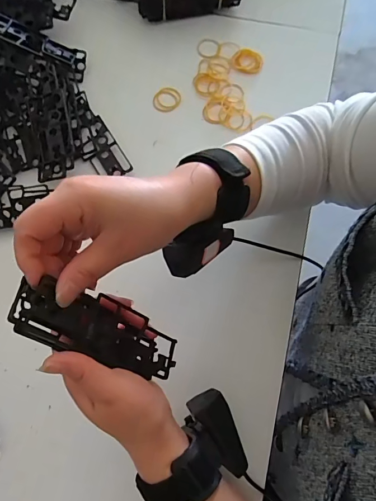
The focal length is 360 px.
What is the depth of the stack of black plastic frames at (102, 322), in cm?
26.3
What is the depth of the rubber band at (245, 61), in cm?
44.8
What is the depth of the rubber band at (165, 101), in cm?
44.1
